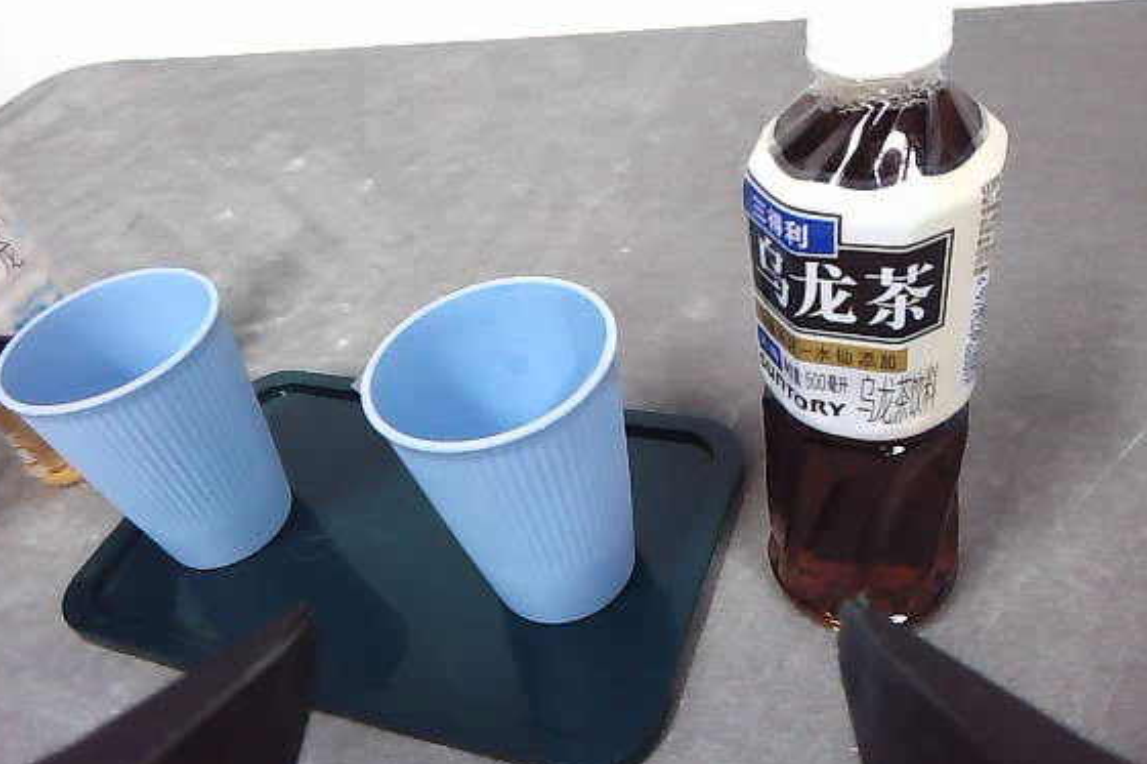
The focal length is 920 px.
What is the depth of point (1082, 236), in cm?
43.6
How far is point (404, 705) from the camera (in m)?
0.323
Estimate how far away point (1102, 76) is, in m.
0.531
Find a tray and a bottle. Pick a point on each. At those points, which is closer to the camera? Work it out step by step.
Tray: at (427, 660), depth ≈ 33.5 cm
Bottle: at (873, 181), depth ≈ 19.8 cm
Depths: 19.8 < 33.5
Closer: bottle
